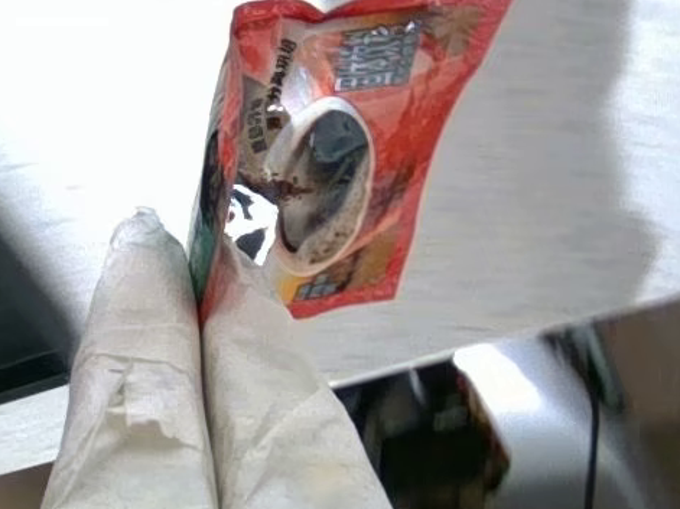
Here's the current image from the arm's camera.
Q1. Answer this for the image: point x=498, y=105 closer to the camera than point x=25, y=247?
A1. Yes.

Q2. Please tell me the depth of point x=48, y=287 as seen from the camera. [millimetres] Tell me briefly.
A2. I'd estimate 257 millimeters.

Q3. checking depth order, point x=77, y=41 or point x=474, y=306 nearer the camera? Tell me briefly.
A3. Point x=77, y=41 is closer.

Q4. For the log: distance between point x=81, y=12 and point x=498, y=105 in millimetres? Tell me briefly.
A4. About 93 millimeters, straight-line.

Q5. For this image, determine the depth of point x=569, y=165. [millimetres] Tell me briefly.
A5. 220 millimeters or so.

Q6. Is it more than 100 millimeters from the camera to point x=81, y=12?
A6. Yes.

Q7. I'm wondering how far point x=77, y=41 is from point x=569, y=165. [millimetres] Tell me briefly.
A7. Just about 112 millimeters.

